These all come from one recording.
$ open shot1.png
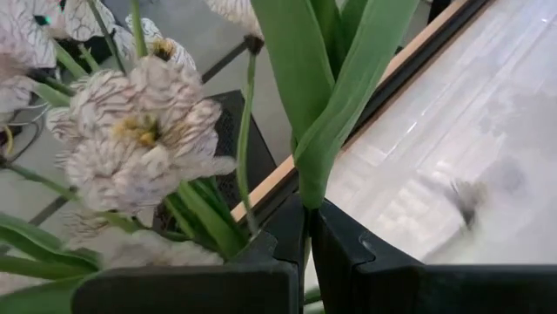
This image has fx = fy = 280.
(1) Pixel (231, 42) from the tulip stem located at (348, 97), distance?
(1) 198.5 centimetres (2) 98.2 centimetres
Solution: (1) 198.5 centimetres
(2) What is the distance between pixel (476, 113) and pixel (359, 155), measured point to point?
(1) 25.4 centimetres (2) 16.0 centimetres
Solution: (2) 16.0 centimetres
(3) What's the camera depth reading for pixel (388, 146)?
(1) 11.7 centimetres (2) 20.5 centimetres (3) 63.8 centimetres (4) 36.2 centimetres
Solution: (4) 36.2 centimetres
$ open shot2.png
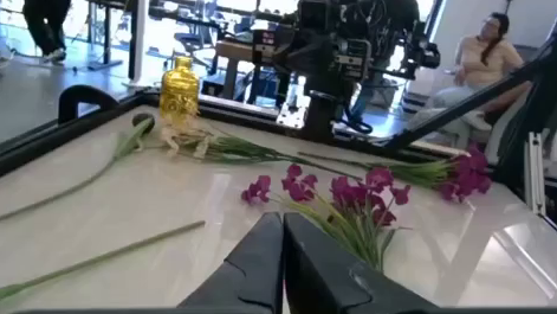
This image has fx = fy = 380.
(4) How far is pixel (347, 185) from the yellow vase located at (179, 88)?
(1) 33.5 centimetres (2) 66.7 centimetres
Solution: (1) 33.5 centimetres
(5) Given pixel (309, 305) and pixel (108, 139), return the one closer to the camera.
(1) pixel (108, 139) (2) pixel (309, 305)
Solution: (2) pixel (309, 305)
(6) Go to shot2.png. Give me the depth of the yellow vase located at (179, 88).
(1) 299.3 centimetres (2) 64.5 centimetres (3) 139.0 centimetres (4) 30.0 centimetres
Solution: (2) 64.5 centimetres
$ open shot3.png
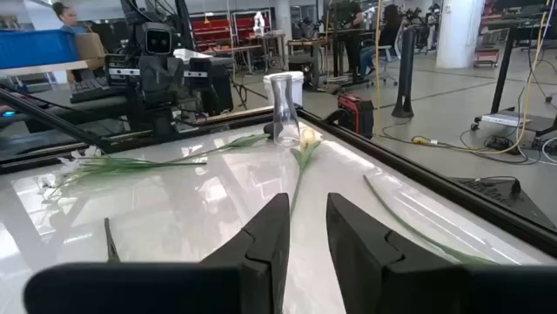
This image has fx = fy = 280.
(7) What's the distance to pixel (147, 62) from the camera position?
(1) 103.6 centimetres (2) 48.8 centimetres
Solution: (2) 48.8 centimetres
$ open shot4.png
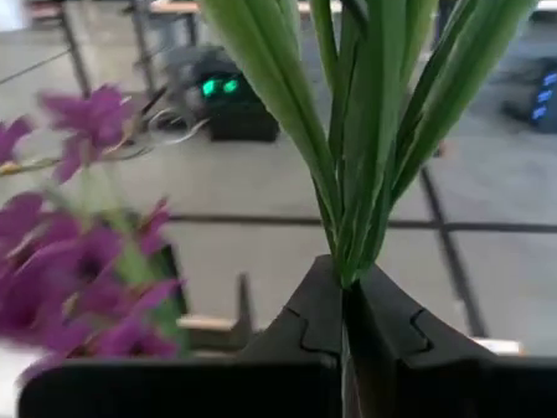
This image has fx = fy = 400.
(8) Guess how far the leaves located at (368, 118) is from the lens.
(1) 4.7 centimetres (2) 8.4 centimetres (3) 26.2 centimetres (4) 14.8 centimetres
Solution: (2) 8.4 centimetres
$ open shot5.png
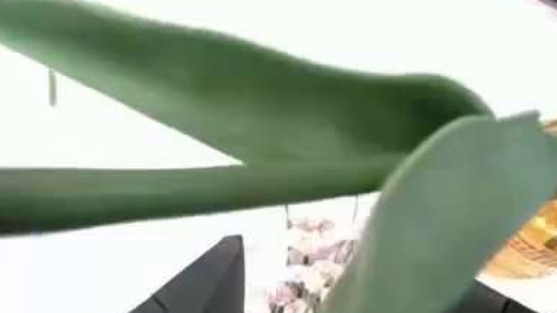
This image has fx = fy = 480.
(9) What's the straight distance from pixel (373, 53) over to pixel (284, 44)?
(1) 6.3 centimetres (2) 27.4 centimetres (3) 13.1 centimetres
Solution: (1) 6.3 centimetres
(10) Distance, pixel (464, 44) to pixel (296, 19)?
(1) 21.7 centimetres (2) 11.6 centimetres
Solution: (2) 11.6 centimetres
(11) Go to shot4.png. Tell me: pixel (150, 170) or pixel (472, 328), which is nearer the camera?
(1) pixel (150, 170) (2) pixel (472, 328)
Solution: (2) pixel (472, 328)
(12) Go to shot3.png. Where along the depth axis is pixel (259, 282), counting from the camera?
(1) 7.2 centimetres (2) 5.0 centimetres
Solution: (2) 5.0 centimetres
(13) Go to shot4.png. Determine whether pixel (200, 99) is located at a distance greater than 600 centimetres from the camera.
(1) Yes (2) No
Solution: (2) No
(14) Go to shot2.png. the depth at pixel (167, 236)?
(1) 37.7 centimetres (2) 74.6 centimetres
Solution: (1) 37.7 centimetres
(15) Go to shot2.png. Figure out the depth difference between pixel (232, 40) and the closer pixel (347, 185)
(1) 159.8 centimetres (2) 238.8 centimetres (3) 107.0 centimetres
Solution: (1) 159.8 centimetres
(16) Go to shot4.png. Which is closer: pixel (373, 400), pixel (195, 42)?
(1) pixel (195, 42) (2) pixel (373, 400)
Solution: (2) pixel (373, 400)
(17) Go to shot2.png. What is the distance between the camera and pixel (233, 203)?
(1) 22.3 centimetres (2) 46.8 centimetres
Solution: (2) 46.8 centimetres
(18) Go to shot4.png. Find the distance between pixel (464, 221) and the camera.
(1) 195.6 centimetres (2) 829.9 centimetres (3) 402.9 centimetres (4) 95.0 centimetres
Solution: (1) 195.6 centimetres
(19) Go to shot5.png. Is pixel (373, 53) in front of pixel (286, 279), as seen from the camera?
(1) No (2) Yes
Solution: (1) No
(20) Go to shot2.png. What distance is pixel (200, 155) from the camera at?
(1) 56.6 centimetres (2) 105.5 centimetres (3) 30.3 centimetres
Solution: (1) 56.6 centimetres
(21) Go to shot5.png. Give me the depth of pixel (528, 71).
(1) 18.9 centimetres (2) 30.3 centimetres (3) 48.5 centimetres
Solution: (2) 30.3 centimetres
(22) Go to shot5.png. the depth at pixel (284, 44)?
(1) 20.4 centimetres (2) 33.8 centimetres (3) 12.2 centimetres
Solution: (2) 33.8 centimetres
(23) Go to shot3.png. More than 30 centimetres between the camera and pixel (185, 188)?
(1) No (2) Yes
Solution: (2) Yes
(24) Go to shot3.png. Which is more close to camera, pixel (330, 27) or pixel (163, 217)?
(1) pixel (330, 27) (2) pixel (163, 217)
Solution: (2) pixel (163, 217)
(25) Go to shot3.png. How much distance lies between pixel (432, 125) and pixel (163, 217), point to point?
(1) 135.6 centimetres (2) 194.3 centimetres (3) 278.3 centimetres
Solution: (3) 278.3 centimetres
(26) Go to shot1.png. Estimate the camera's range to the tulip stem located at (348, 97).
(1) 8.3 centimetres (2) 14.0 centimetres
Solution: (1) 8.3 centimetres
